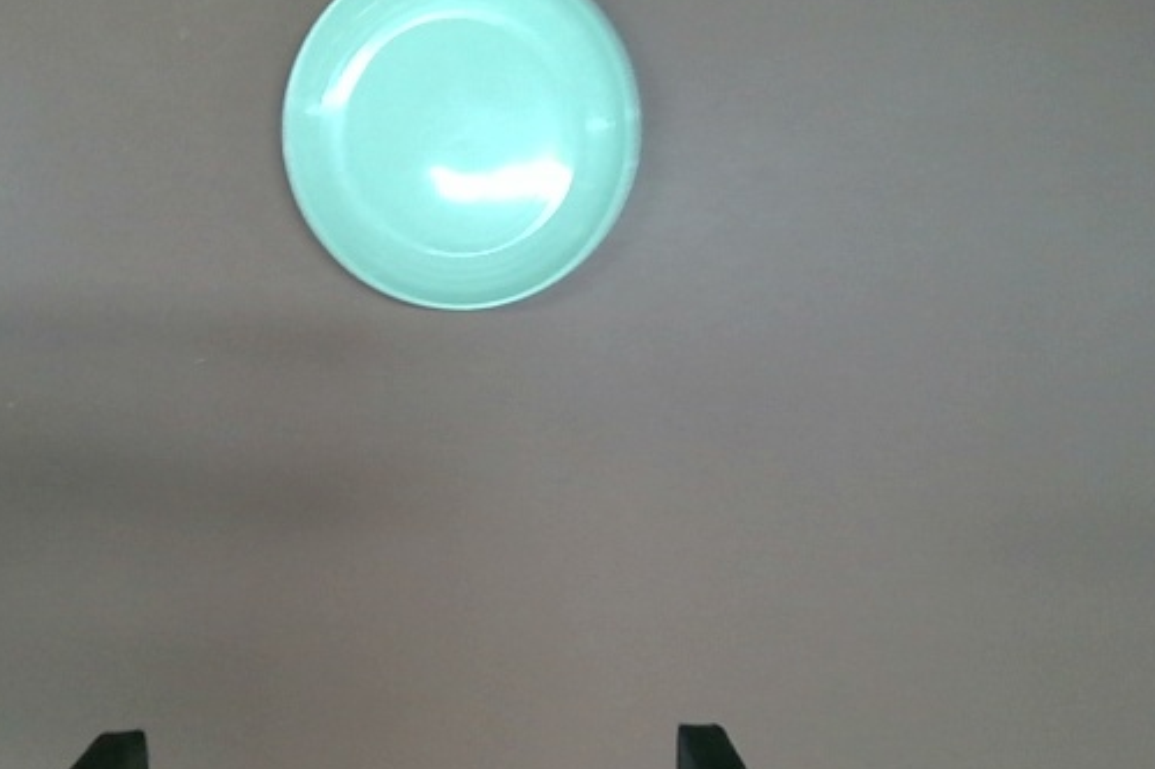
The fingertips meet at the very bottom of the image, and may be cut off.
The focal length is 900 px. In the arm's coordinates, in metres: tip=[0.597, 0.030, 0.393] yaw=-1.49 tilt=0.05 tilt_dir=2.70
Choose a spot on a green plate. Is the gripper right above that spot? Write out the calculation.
Green plate: pixel (464, 126)
Going straight down, the gripper lands at: (465, 411)
Error right in the image ≈ 0.002 m
Error up in the image ≈ 0.168 m
Image right, in the arm's axes = (cos(yaw), sin(yaw)) = (cos(-1.49), sin(-1.49)) = (0.081, -0.997)
Image up, in the arm's axes = (-sin(yaw), cos(yaw)) = (0.997, 0.081)
Move = error right · image right + error up · image up = 0.002 · (0.081, -0.997) + 0.168 · (0.997, 0.081) = (0.168, 0.012) m
Goal = tip + move = (0.597, 0.030) + (0.168, 0.012) = (0.765, 0.042) m
Distance to move = √(0.168² + 0.012²) = 0.168 m
Lined up (within 0.02 m)? 0.168 ≥ 0.02, so no
